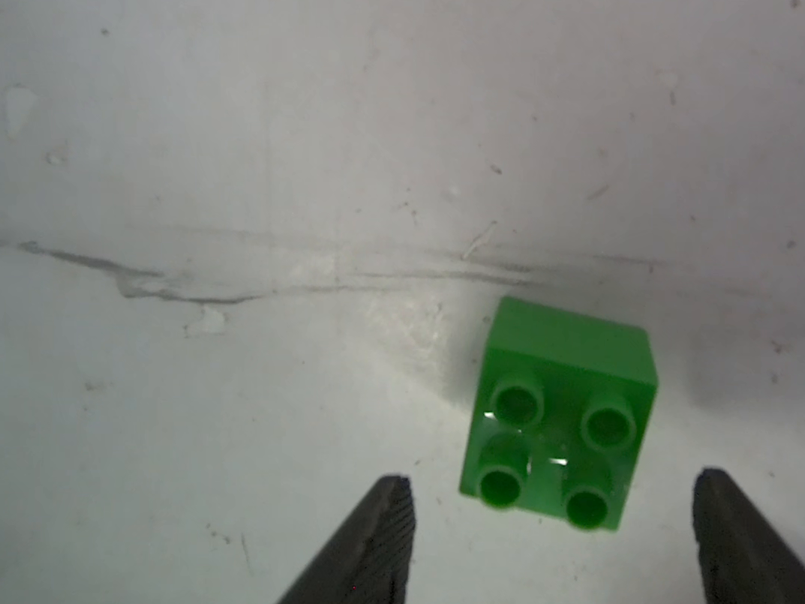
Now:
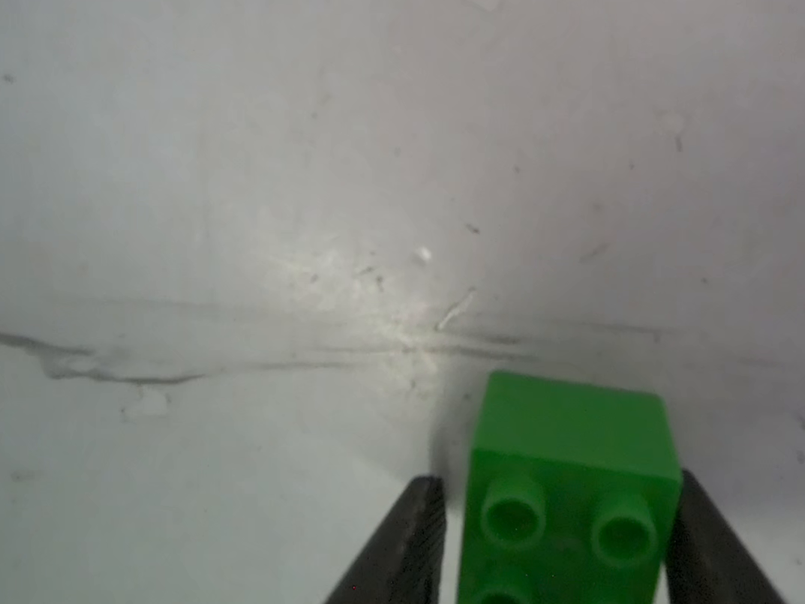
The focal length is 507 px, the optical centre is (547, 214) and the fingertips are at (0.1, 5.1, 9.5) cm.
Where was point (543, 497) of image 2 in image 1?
[542, 391]
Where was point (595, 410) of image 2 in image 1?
[595, 327]
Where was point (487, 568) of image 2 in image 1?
[490, 448]
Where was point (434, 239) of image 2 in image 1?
[462, 178]
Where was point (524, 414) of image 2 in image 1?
[531, 326]
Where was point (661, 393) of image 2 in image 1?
[645, 325]
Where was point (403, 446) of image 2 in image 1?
[427, 362]
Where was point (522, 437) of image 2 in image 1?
[528, 342]
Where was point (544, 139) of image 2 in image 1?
[558, 93]
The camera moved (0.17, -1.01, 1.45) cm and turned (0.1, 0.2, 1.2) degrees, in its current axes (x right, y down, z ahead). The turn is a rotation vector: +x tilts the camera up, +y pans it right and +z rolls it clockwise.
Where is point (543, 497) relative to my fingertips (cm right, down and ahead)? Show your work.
Same point in image 1: (542, 391)
Lens distortion: small
Without the rotation = (542, 391) rotated by (-0.1, -0.2, -1.2) degrees = (544, 392)
Disparity in y = 392 - 497 = -105 px
Pixels from centre = 392 - 214 = 178 px
Depth = (focal length · move down - pixels from centre · move ahead) / disparity = (507 · (-1.01) - 178 · 1.45) / (-105) = (-512.07 - 258.1) / (-105) = -770.17 / (-105) = 7.3 cm
Right of the camera ≈ -0.1 cm
Down from the camera ≈ 3.8 cm
From the fingertips = (right, down, depth) - fingertips = (-0.1, 3.8, 7.3) - (0.1, 5.1, 9.5) = (-0.2, -1.3, -2.2) cm
Between the fingers? no
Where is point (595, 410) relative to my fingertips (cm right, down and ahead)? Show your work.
Same point in image 1: (595, 327)
Lens distortion: small
Without the rotation = (595, 327) rotated by (-0.1, -0.2, -1.2) degrees = (596, 327)
Disparity in y = 327 - 410 = -83 px
Pixels from centre = 327 - 214 = 113 px
Depth = (focal length · move down - pixels from centre · move ahead) / disparity = (507 · (-1.01) - 113 · 1.45) / (-83) = (-512.07 - 163.85) / (-83) = -675.92 / (-83) = 8.1 cm
Right of the camera ≈ 0.8 cm
Down from the camera ≈ 2.9 cm
From the fingertips = (right, down, depth) - fingertips = (0.8, 2.9, 8.1) - (0.1, 5.1, 9.5) = (0.7, -2.2, -1.4) cm
Between the fingers? no
